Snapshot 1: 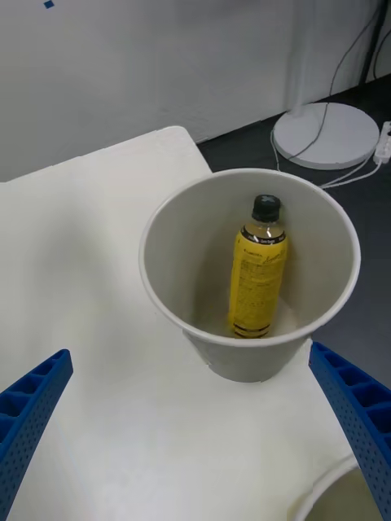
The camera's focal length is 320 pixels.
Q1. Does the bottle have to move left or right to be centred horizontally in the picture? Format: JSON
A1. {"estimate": "left"}

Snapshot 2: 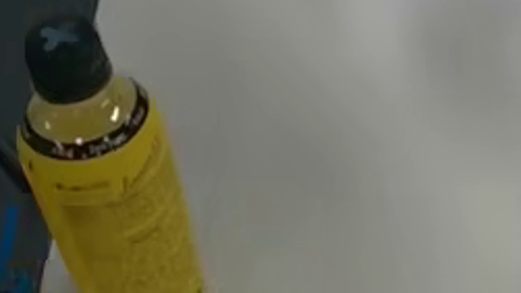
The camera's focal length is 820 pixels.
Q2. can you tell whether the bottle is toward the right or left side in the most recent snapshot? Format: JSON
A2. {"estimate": "left"}

